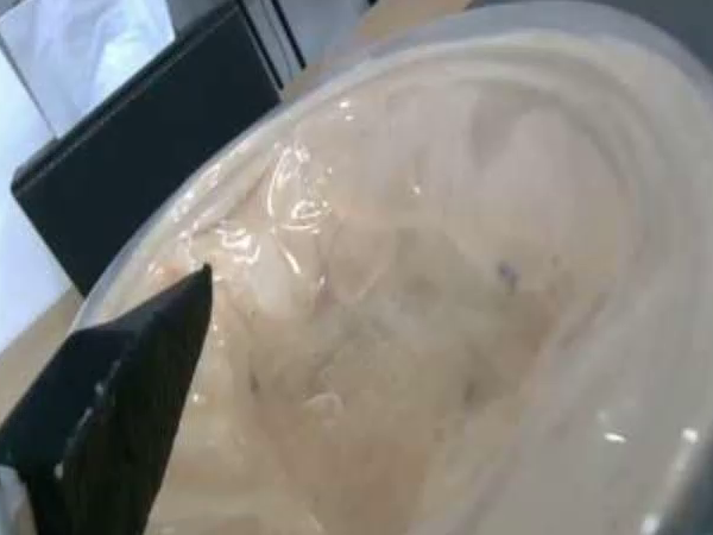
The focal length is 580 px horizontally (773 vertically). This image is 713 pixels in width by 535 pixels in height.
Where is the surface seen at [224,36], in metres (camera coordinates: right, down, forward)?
(-0.106, -0.140, 0.480)

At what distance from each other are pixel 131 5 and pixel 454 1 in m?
0.274

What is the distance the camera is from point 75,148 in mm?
440

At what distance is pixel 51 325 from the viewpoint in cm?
55.6

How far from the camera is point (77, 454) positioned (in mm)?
79

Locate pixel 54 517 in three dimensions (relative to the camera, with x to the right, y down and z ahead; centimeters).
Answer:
(-3.9, 2.4, 7.6)

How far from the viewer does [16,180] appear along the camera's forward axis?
1.409 ft

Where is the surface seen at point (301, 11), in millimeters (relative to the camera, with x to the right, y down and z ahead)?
(-265, -942, 2906)

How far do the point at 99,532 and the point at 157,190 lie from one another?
0.412 m

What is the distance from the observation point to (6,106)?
562 millimetres

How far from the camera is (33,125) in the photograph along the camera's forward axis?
572mm

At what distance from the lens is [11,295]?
1.916 feet

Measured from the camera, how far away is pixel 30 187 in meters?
0.429

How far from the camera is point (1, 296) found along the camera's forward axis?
1.908 feet

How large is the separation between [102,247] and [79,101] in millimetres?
99
